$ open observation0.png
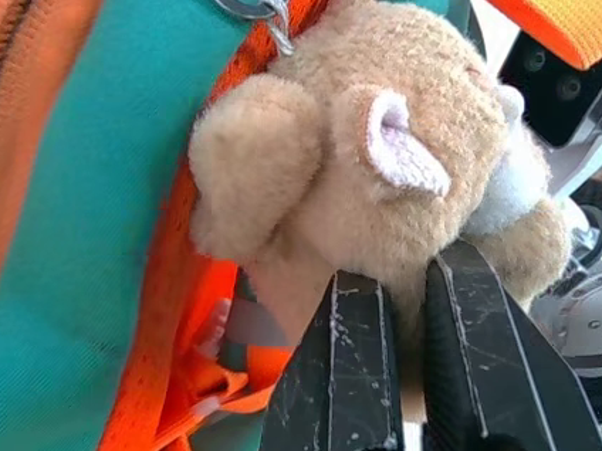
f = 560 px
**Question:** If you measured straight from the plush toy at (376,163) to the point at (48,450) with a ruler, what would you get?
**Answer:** 7.8 cm

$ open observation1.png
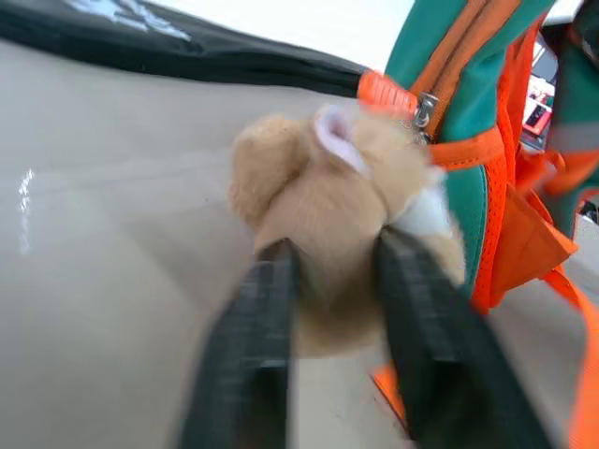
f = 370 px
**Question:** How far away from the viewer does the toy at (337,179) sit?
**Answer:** 9.6 cm

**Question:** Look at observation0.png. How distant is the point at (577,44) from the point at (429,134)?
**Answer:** 6.3 cm

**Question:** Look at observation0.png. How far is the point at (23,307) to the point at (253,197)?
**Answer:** 4.3 cm

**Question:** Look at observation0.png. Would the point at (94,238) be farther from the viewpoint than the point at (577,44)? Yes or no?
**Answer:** No

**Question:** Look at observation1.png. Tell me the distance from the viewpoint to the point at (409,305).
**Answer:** 6.7 cm

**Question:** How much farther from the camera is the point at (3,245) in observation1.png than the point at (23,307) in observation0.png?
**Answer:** 7.4 cm

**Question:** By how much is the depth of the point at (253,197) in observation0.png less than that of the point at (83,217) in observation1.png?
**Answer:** 11.3 cm

